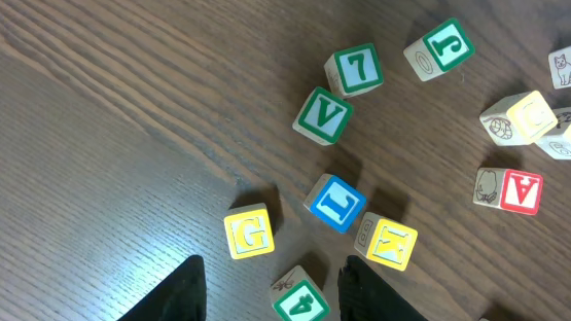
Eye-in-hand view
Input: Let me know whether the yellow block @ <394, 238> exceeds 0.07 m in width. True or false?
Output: false
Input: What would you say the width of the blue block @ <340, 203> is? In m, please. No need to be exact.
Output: 0.03
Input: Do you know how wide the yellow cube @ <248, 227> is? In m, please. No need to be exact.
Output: 0.03
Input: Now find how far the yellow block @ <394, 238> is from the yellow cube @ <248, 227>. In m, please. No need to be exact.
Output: 0.10
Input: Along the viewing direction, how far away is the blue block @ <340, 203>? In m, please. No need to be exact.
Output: 0.23
